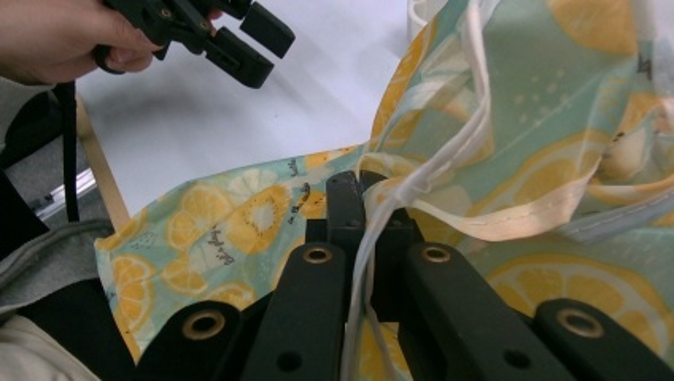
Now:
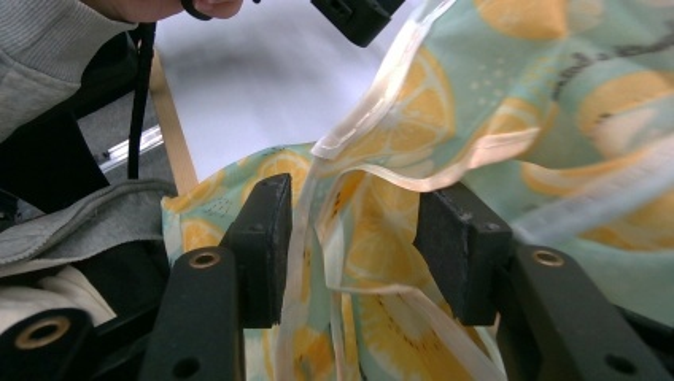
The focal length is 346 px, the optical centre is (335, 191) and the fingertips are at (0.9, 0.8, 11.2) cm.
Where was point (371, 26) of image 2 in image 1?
[259, 72]
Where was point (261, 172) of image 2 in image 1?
[182, 204]
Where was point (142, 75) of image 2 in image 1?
[68, 124]
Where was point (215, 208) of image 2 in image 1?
[141, 242]
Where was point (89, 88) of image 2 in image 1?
[15, 144]
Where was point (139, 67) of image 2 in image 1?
[63, 118]
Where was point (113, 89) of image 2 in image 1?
[40, 142]
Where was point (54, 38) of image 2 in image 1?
out of view
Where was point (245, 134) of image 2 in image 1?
[171, 168]
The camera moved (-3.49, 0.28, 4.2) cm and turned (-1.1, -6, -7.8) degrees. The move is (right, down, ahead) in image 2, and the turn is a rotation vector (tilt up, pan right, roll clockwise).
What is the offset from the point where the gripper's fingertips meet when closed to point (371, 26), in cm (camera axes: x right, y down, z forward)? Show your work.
Match in image 1: (259, 72)
Lens distortion: small
With the camera's turn undone = (259, 72) rotated by (1.1, 6, 7.8) degrees = (313, 60)
Parallax in x = 313 - 371 = -58 px
Pixels from centre = 313 - 335 = -22 px
Depth = (focal length * move right - pixels from centre * move ahead) / parallax = (346 * (-3.49) - (-22) * 4.2) / (-58) = (-1207.54 - (-92.4)) / (-58) = -1115.14 / (-58) = 19.2 cm
Right of the camera = (x - centre x) * depth / focal length = (371 - 335) * 19.2 / 346 = 2.0 cm
Down from the camera = (y - centre y) * depth / focal length = (26 - 191) * 19.2 / 346 = -9.2 cm
Offset = (right, down, depth) - fingertips = (2.0, -9.2, 19.2) - (0.9, 0.8, 11.2) = (1.1, -10.0, 8.0) cm
Between the fingers? no
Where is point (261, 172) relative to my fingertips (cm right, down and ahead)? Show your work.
Match in image 1: (182, 204)
Lens distortion: small
With the camera's turn undone = (182, 204) rotated by (1.1, 6, 7.8) degrees = (224, 179)
Parallax in x = 224 - 261 = -37 px
Pixels from centre = 224 - 335 = -111 px
Depth = (focal length * move right - pixels from centre * move ahead) / parallax = (346 * (-3.49) - (-111) * 4.2) / (-37) = (-1207.54 - (-466.2)) / (-37) = -741.34 / (-37) = 20.0 cm
Right of the camera = (x - centre x) * depth / focal length = (261 - 335) * 20.0 / 346 = -4.3 cm
Down from the camera = (y - centre y) * depth / focal length = (172 - 191) * 20.0 / 346 = -1.1 cm
Offset = (right, down, depth) - fingertips = (-4.3, -1.1, 20.0) - (0.9, 0.8, 11.2) = (-5.2, -1.9, 8.8) cm
Between the fingers? no
